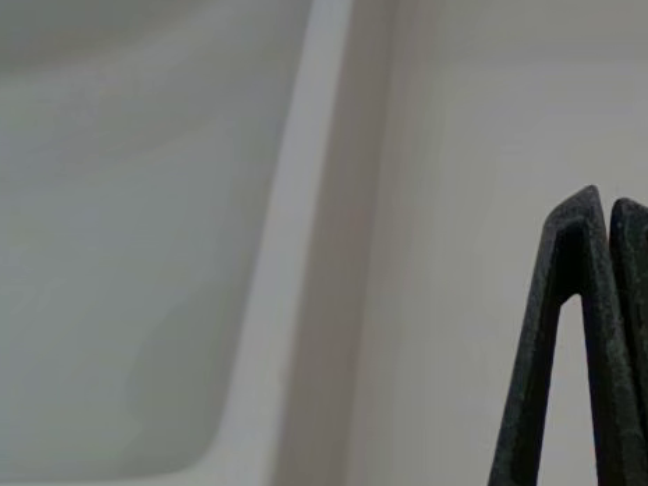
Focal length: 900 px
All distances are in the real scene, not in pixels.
1. Distance between the spot at (382, 465) and the spot at (489, 405) please
3.9cm
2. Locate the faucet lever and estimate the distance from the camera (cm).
no faucet lever visible
3. distance camera the basin at pixel (2, 177)
46.6cm
